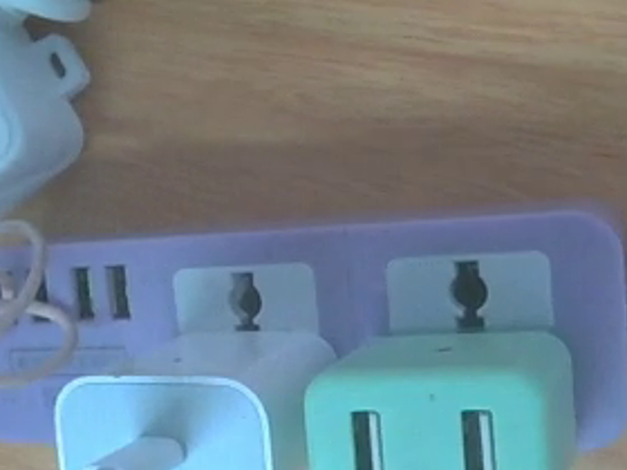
is the purple power strip at (357, 247) more distant from the lens than the white charger at (164, 448)
Yes or no?
Yes
Measure the purple power strip at (357, 247) to the green plug at (440, 430), straight line. Report lengths in inches. Roughly is fine. Use a full sentence.
The actual distance between the purple power strip at (357, 247) and the green plug at (440, 430) is close to 2 inches.
Tell me the distance from the viewpoint to the green plug at (440, 430). Report lengths in inches. Roughly is fine. Use a full sentence.
From where the picture was taken, the green plug at (440, 430) is about 5 inches away.
What's the depth to pixel (596, 108) in inches? Roughly is fine. Use a full sentence.
The depth of pixel (596, 108) is 8 inches.
How far from the camera would you say pixel (75, 258) is in inches? Roughly is fine. Use a full sentence.
Pixel (75, 258) sits 8 inches from the camera.
Find the distance between pixel (567, 379) and the camera. Report lengths in inches. Roughly is fine. Use a full sentence.
Along the camera's viewing axis, pixel (567, 379) is 6 inches out.
